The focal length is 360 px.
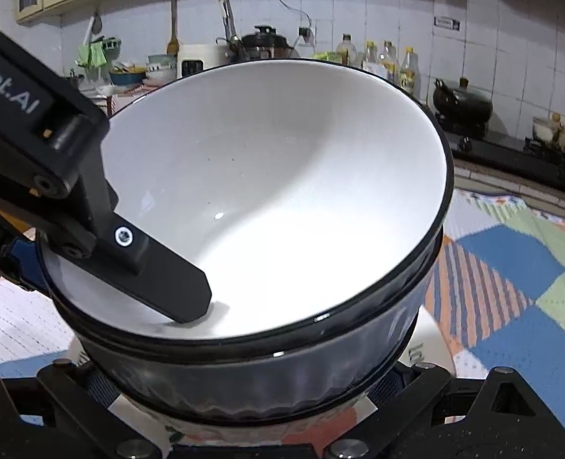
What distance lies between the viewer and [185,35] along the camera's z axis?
65.23 inches

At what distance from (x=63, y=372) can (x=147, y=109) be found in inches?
4.01

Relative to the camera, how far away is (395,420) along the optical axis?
0.062 metres

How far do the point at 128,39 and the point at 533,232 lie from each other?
2098mm

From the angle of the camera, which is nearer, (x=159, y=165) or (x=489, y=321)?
(x=159, y=165)

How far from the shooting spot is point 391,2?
1309mm

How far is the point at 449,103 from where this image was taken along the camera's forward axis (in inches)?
48.22

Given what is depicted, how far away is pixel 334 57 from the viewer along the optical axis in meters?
1.455

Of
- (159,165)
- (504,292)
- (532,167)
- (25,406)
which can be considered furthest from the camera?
(532,167)

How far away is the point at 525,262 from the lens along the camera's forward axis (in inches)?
15.21

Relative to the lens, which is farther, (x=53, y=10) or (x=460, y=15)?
(x=53, y=10)

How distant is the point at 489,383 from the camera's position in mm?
73

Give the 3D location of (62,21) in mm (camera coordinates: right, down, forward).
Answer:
(-1375, -1420, 1772)

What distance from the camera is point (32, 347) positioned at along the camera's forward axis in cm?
24.9

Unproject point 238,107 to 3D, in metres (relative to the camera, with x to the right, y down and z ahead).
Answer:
(-0.017, -0.049, 0.140)

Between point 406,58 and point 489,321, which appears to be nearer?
point 489,321

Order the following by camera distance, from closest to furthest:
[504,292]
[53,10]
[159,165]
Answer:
[159,165], [504,292], [53,10]

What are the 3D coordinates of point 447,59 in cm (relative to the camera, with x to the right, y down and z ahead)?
(72.8, -74.2, 134.1)

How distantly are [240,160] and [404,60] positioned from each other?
1.548 m

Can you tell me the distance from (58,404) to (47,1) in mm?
2323

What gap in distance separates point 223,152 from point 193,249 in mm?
42

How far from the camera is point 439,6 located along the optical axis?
1242 millimetres
